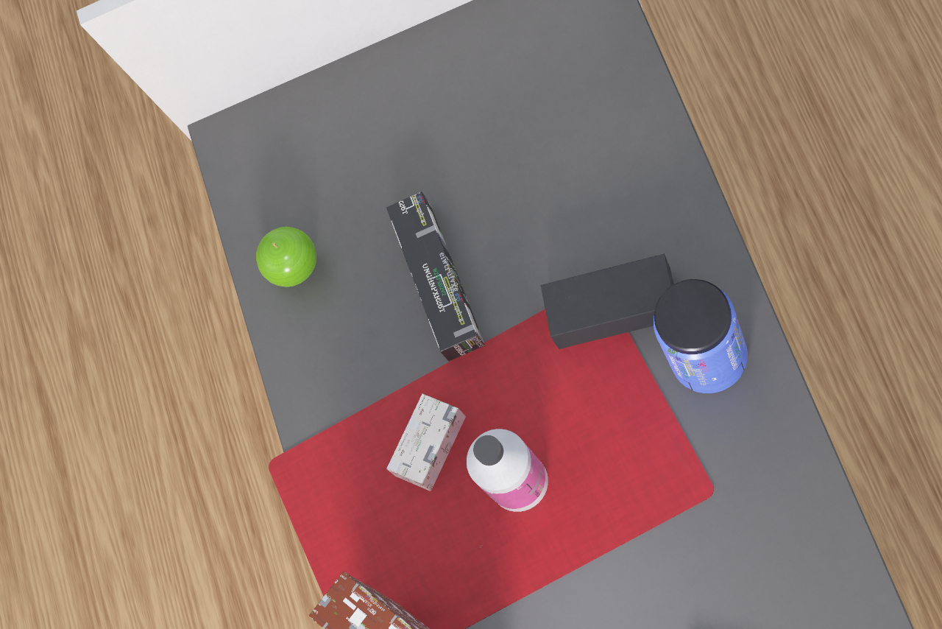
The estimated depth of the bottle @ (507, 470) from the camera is 5.9 feet.
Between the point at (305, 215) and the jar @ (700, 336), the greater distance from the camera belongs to the point at (305, 215).
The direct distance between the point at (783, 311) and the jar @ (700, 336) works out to 3.6 feet.
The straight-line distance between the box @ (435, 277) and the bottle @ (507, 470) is 1.0 feet.
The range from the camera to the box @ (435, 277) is 6.5 feet.
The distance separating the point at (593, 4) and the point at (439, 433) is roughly 1.9 feet.
